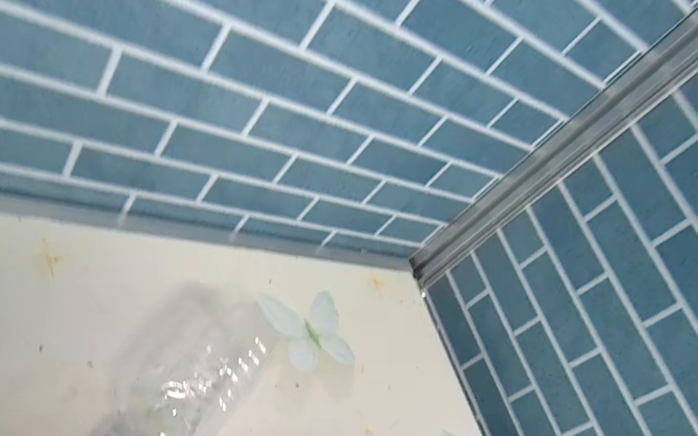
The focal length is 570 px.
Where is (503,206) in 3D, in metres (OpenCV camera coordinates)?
(0.179, -0.002, 0.748)

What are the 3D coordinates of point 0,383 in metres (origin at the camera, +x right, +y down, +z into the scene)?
(-0.225, 0.096, 0.330)

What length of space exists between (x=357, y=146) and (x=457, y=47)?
0.369 feet

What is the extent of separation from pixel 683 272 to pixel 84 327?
0.565 m

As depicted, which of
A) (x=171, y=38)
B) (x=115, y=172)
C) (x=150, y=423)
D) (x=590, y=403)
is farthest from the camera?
(x=590, y=403)

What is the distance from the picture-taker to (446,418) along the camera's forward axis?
62.3cm

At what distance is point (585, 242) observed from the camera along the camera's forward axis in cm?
69.3

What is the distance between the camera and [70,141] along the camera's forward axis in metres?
0.440

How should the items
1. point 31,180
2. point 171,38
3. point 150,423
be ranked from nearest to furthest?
point 150,423 → point 171,38 → point 31,180

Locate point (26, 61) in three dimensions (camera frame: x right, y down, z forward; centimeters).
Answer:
(-21.2, -9.3, 38.2)

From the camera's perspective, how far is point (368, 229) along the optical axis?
715 millimetres

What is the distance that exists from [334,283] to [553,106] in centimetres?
27.7

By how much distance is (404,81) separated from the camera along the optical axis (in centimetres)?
54.6

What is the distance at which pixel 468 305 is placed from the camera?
78.2 cm

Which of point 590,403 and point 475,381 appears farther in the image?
point 475,381

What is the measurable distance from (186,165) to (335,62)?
5.75 inches

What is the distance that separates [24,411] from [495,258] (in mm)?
589

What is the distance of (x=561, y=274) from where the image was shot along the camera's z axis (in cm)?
70.4

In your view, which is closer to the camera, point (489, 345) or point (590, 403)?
point (590, 403)

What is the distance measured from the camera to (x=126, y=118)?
44.7 cm

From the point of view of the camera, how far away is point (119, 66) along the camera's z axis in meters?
0.413

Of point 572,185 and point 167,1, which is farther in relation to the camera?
point 572,185

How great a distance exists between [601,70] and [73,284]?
0.536 meters
